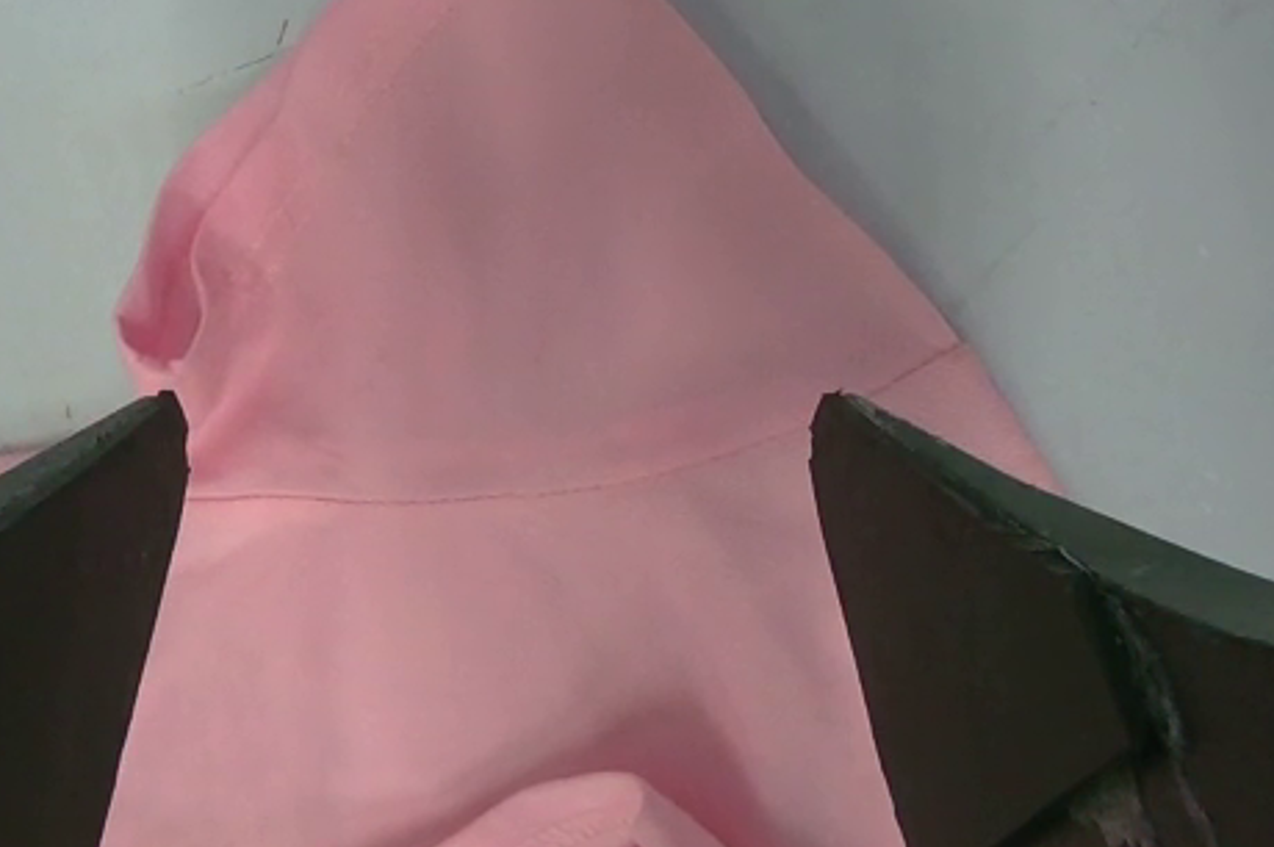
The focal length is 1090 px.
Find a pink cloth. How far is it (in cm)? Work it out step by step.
Position in the image: (497, 305)
Edges: (131, 367), (1028, 446)
Apparent size = √((1028 − 131)² + (446 − 367)²) = 900 px
Physical size ≈ 18.4 cm
Distance = focal length × physical size / apparent size = 1090 × 18.4 / 900 = 22.3 cm
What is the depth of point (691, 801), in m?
0.22
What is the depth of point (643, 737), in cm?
22.6
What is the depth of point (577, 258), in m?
0.22
